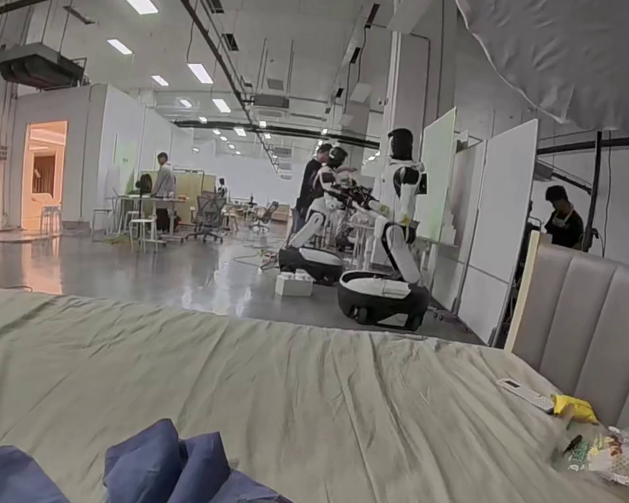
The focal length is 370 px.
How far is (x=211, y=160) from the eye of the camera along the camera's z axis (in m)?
7.050

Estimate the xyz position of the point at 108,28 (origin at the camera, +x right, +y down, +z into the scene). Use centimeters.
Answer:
(-359.4, -456.2, 577.3)

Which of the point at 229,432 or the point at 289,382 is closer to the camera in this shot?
the point at 229,432

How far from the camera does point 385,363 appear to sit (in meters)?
0.803

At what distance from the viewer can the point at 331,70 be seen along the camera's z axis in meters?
7.590

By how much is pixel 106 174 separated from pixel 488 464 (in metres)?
7.429

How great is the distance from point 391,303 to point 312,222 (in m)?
1.625

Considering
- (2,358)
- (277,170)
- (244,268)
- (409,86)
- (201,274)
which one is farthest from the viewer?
(277,170)

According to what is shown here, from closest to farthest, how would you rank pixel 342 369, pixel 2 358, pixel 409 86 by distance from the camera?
pixel 2 358 → pixel 342 369 → pixel 409 86

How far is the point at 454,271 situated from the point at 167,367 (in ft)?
11.560

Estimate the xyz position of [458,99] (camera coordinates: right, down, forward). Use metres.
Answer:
(2.670, -2.895, 6.425)

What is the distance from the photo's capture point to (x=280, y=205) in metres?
7.101

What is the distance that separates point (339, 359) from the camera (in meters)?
0.785

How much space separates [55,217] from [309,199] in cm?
491.3

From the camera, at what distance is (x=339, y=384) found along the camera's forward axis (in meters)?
0.652

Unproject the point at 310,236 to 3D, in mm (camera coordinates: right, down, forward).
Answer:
(-37, -173, 4157)

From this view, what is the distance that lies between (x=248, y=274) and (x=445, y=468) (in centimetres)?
393.5

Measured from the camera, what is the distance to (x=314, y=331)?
943 millimetres

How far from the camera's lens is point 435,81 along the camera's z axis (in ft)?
19.101

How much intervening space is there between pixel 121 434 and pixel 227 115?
25.980 feet

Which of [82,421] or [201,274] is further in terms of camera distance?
[201,274]

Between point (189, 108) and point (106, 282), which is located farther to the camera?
point (189, 108)

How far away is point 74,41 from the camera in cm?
563.4
